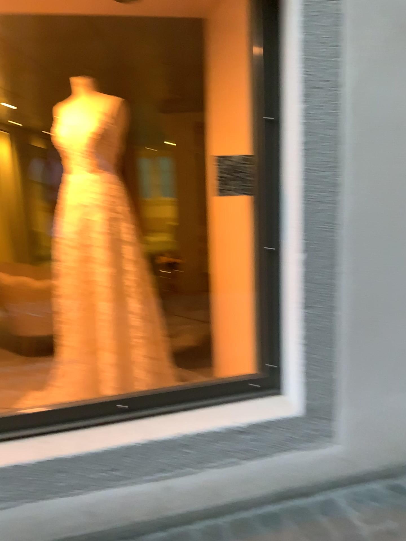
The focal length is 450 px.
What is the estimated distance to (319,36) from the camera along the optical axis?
1515 mm

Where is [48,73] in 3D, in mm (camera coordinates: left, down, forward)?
(1462, -1816, 4301)

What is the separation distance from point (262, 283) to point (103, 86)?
124 inches

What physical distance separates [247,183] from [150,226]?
3.02 metres

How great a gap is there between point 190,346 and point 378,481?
190cm

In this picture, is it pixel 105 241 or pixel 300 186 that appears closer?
pixel 300 186

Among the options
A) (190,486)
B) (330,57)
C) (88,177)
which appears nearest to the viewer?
(330,57)

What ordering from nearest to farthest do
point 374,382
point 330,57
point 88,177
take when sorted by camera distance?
point 330,57, point 374,382, point 88,177

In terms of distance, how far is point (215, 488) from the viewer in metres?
1.68

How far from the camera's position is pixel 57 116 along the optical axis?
7.25ft

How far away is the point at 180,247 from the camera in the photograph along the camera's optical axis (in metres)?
4.76

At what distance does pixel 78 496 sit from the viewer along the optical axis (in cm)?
154

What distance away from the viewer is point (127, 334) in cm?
235

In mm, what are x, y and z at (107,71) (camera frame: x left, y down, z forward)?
(820, -1676, 3926)

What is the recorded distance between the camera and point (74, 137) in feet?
7.15

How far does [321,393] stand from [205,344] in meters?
1.88

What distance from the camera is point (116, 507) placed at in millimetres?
1579

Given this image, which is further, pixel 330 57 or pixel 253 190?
pixel 253 190

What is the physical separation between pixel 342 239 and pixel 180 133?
3.34m

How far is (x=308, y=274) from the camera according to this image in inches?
65.3

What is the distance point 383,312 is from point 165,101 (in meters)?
3.40

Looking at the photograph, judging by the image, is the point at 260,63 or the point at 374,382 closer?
the point at 260,63

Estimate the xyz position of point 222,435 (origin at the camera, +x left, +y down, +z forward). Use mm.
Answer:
(-73, 628, 1660)
